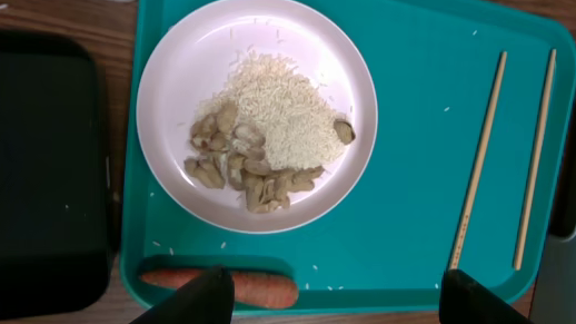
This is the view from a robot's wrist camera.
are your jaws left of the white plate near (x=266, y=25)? Nope
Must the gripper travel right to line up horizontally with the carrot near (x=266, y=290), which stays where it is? Nope
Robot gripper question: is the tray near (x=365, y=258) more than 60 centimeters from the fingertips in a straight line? Nope
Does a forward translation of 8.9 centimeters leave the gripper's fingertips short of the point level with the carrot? Yep
